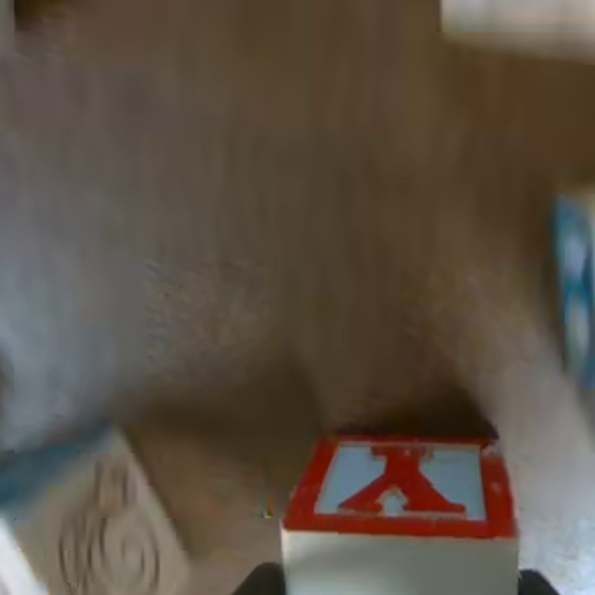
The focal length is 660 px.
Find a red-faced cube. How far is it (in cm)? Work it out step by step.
Location: (399, 547)
Edge pixels: (288, 581), (517, 581)
Size in the image = 517 - 288 = 229 px
Actual size ~ 2.8 cm
Depth = focal length * actual size / size in the image = 660 * 2.8 / 229 = 8.1 cm
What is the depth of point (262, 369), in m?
0.109
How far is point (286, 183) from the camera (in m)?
0.100
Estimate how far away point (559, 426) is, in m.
0.108
